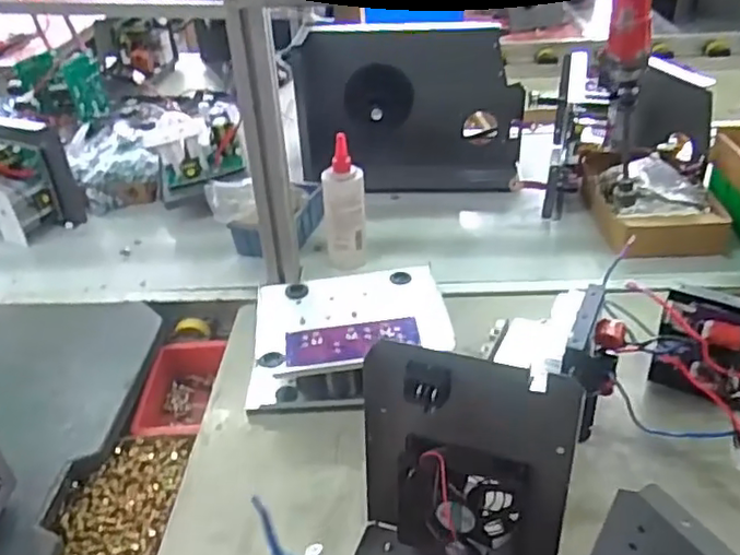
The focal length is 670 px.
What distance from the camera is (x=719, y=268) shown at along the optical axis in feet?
2.75

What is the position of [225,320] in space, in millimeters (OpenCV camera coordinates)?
(-188, 56, 871)

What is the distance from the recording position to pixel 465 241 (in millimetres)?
973

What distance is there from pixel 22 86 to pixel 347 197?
34.36 inches

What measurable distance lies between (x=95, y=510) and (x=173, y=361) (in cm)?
23.7

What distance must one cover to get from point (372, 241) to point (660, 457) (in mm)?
489

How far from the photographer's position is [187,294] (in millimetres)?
871

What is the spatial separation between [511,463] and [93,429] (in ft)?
1.38

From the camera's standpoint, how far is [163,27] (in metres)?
1.62

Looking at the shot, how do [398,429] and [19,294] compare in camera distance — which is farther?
[19,294]

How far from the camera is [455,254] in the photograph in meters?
0.95

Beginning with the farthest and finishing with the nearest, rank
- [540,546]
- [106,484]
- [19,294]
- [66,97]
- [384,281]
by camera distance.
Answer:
[66,97]
[19,294]
[384,281]
[106,484]
[540,546]

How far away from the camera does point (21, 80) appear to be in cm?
133.0

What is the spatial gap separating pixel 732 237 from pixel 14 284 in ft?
3.21

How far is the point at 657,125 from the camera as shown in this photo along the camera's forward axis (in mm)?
1053

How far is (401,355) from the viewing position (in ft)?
1.55

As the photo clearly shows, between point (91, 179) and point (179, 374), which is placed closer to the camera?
point (179, 374)

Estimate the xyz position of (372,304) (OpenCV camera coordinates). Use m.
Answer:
(0.002, 0.029, 0.726)

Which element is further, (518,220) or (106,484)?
(518,220)

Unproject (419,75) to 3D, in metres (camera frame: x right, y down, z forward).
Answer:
(0.076, -0.310, 1.028)

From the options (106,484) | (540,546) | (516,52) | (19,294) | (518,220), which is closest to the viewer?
(540,546)

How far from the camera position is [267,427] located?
0.69 meters

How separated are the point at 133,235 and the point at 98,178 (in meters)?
0.12
